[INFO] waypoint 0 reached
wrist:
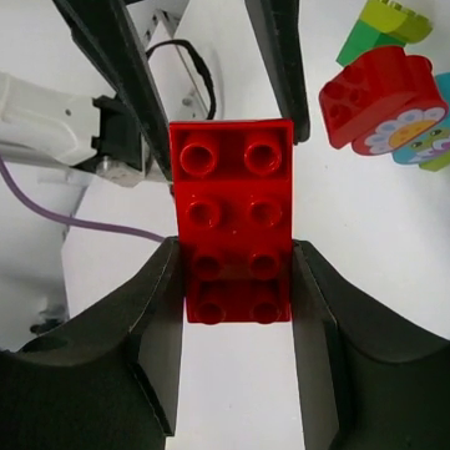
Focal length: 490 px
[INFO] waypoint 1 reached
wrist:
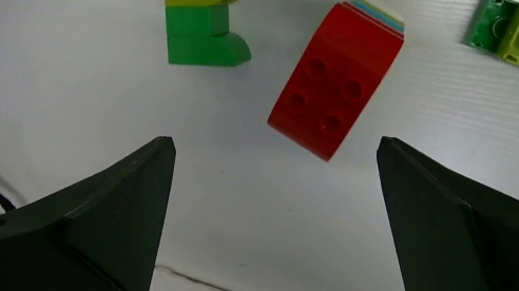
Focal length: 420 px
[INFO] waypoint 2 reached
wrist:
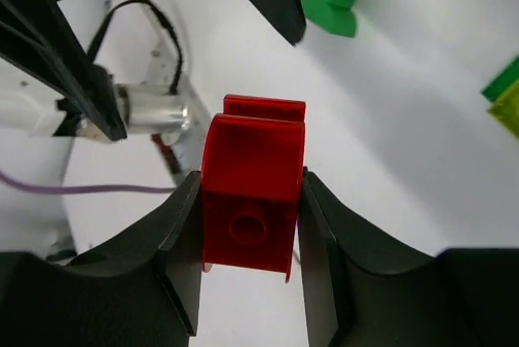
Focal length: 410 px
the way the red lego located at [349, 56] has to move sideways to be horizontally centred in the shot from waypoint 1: left.
